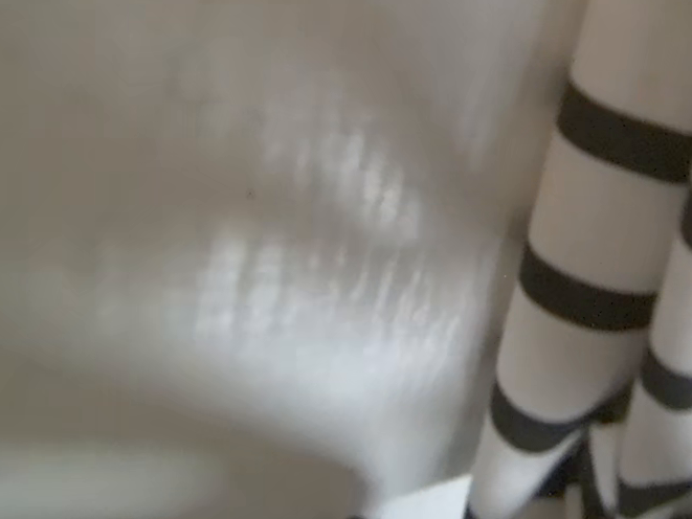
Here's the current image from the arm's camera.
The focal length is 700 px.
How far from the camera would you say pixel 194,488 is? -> The camera sees pixel 194,488 at a depth of 3.6 in.
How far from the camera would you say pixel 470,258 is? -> The camera sees pixel 470,258 at a depth of 3.3 in.
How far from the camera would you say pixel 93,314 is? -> The camera sees pixel 93,314 at a depth of 2.8 in.
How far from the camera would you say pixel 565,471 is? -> The camera sees pixel 565,471 at a depth of 3.7 in.
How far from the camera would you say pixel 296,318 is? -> The camera sees pixel 296,318 at a depth of 3.1 in.
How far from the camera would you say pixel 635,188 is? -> The camera sees pixel 635,188 at a depth of 2.6 in.
